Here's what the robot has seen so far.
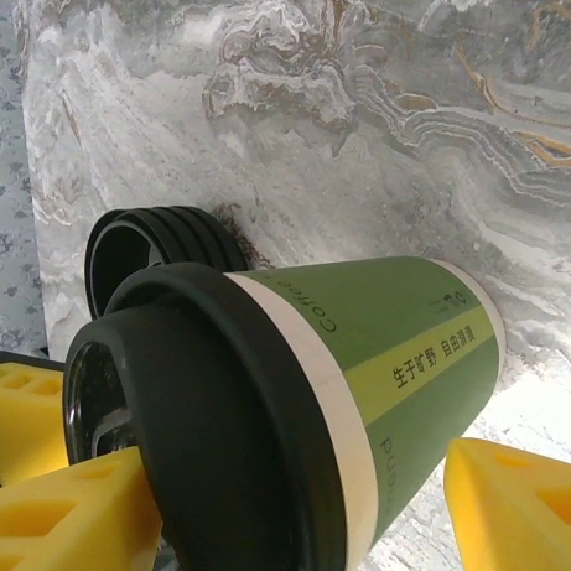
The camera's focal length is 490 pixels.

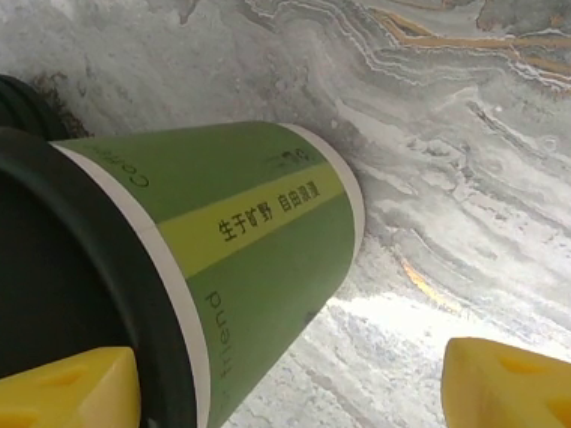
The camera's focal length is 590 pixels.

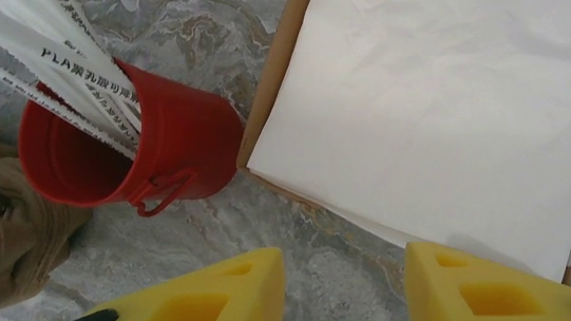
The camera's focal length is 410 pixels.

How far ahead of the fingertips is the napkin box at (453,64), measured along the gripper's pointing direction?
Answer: approximately 17.7 cm
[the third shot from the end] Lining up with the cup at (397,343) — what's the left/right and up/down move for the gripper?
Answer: right by 2.2 cm; up by 1.1 cm
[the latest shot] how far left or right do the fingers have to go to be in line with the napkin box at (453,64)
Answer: right by 7.2 cm
